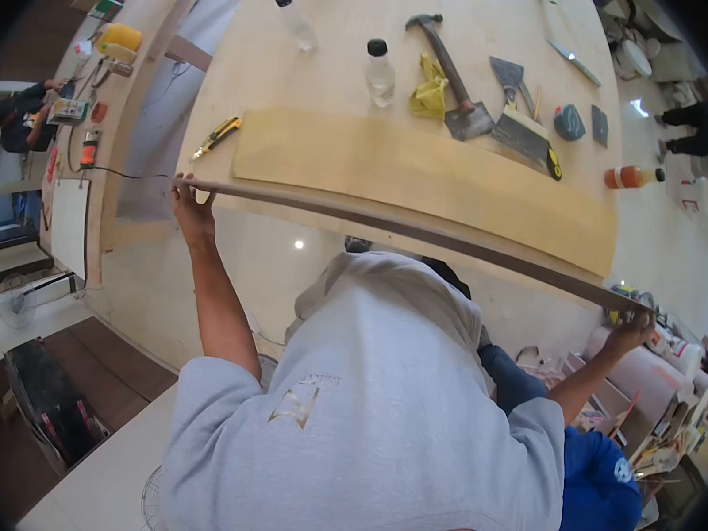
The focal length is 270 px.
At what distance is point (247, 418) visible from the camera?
0.206 meters

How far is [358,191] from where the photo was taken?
0.537 meters

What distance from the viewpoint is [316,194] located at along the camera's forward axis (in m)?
0.551

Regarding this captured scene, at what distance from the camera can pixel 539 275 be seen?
0.447 metres

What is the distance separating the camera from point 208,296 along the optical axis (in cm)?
39.6

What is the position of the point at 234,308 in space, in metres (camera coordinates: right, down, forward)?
(-0.199, 0.069, 0.416)

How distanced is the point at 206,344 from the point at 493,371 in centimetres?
111.5

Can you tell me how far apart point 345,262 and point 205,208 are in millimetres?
323

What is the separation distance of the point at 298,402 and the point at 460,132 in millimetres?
575

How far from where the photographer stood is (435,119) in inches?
20.13

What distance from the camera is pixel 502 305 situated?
4.357 ft

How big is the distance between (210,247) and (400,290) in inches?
13.98

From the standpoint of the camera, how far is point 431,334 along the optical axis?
0.325 meters

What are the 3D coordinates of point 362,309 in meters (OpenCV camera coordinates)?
(0.010, 0.048, 0.294)

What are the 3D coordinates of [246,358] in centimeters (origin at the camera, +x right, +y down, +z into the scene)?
(-16.3, 14.0, 37.0)

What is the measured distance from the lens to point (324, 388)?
0.240 meters
